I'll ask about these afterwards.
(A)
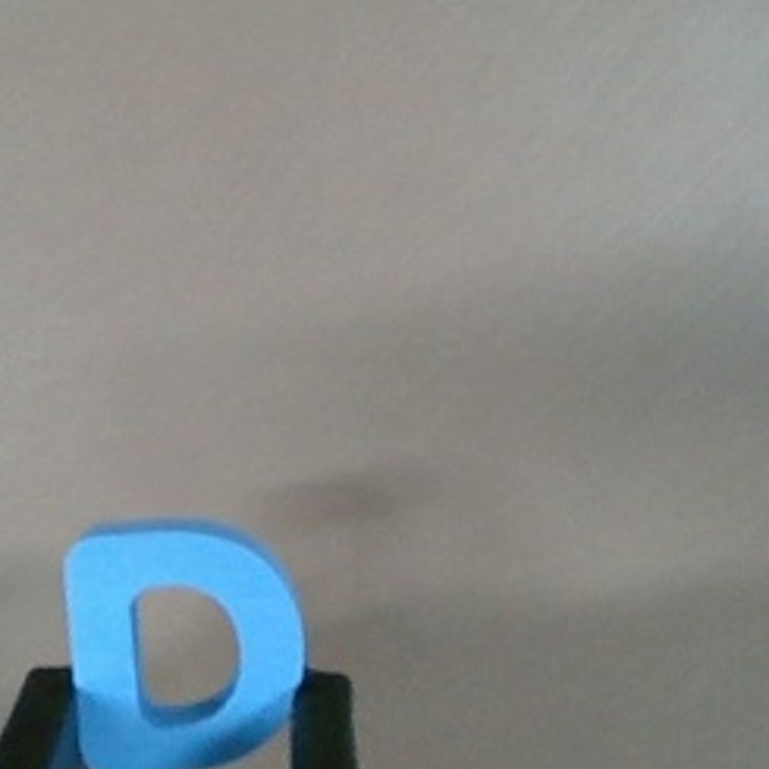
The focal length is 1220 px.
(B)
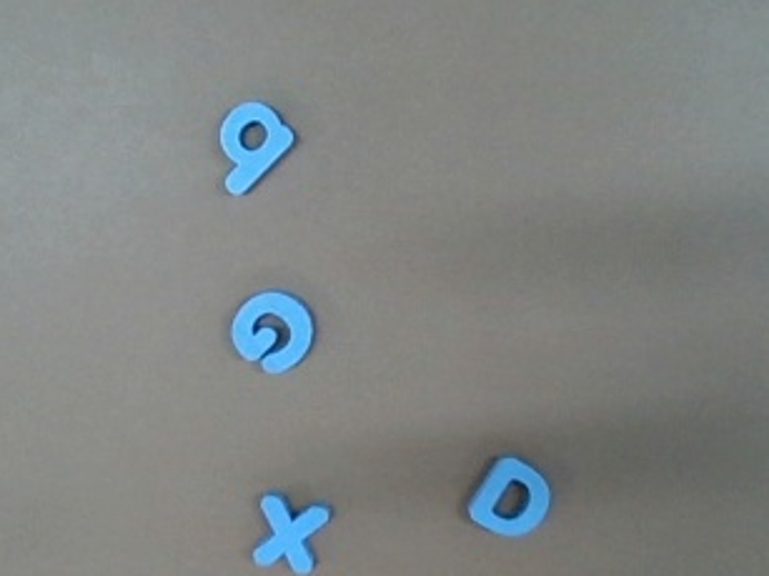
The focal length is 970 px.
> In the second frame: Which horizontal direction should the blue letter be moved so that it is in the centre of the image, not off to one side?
left
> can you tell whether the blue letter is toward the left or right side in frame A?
left
